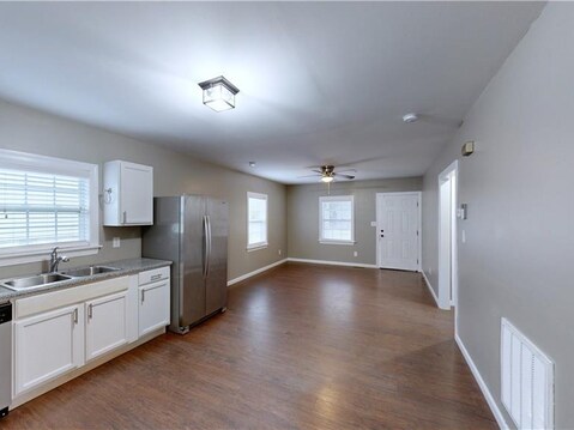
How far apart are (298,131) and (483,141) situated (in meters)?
1.73

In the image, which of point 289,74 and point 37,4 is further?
point 289,74

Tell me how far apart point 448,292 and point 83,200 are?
5107 mm

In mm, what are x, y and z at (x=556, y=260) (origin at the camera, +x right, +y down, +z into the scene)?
(1236, 211, 1347)

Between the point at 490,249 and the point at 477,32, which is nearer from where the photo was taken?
the point at 477,32

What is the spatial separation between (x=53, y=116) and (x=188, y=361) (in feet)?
9.29

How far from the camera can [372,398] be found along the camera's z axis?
7.25 ft

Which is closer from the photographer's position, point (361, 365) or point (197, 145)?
point (361, 365)

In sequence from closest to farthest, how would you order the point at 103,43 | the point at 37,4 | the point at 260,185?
the point at 37,4, the point at 103,43, the point at 260,185

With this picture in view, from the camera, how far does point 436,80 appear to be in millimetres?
2099

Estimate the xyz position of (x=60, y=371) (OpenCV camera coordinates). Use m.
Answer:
(-1.88, 1.30, 2.09)

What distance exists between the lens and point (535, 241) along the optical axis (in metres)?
1.53

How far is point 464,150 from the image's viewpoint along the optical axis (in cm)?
264

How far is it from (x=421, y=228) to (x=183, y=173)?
5.59m

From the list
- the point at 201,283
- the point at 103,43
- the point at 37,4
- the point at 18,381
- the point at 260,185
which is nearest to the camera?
the point at 37,4

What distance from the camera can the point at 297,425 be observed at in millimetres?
1885

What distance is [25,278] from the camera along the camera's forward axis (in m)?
2.29

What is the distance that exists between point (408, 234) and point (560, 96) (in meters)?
6.08

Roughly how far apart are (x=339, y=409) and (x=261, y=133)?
2796mm

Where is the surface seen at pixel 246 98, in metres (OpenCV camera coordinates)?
(-0.36, -0.99, 2.28)

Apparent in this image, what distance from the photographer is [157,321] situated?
305 cm

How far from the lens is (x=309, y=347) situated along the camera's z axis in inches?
118

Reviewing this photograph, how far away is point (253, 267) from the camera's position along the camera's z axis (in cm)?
641
